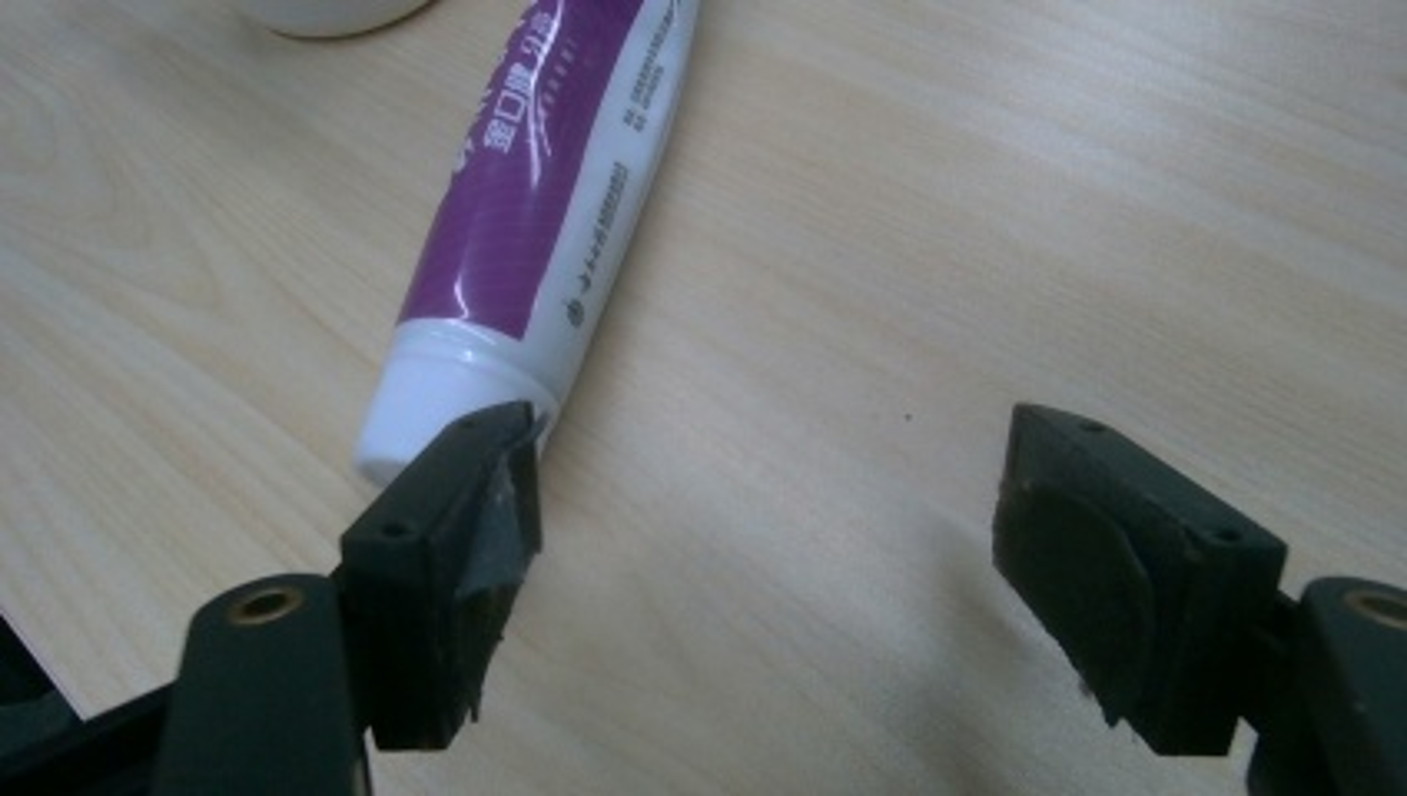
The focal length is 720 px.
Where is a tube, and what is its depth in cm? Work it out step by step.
Location: (565, 144)
Edges: (439, 206), (616, 271)
Apparent size = sqrt((616 - 439)^2 + (271 - 206)^2) = 189 px
Actual size ≈ 3.3 cm
Distance = focal length * actual size / apparent size = 720 * 3.3 / 189 = 12.6 cm
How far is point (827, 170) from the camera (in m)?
0.16
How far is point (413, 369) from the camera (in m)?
0.11
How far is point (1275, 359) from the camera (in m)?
0.13
